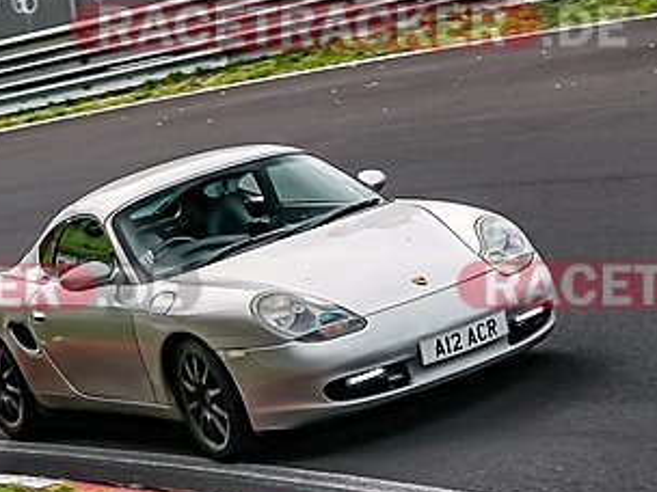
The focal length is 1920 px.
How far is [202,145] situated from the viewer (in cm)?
1907

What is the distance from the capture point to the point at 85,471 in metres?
10.3

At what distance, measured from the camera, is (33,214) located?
17983 millimetres

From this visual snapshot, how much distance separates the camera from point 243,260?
9.88m

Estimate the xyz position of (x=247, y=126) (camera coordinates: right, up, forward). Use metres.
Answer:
(-0.82, 1.21, 19.48)

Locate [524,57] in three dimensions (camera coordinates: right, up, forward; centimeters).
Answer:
(199, 192, 1958)

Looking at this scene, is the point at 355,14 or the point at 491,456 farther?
the point at 355,14

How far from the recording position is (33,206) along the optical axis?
1839 centimetres

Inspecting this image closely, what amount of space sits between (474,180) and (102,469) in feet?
18.1

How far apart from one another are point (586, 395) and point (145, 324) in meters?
2.30

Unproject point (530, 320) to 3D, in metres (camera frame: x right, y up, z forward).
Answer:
(1.04, -0.38, 9.80)

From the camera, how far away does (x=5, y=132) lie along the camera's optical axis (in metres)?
24.0

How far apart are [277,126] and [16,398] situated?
8.06m

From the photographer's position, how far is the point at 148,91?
2381 centimetres

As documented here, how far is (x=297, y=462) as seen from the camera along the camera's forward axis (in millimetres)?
9492

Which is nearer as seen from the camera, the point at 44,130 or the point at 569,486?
the point at 569,486

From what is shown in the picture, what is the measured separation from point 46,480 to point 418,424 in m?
2.02

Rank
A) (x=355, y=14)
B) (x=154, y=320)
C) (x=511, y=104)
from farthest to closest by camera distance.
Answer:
(x=355, y=14) > (x=511, y=104) > (x=154, y=320)

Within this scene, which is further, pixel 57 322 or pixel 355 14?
pixel 355 14

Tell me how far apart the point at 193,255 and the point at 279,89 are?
11491mm

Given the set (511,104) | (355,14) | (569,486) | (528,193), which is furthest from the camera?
(355,14)

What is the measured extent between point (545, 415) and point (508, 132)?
23.7 ft

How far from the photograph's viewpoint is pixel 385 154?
16726mm
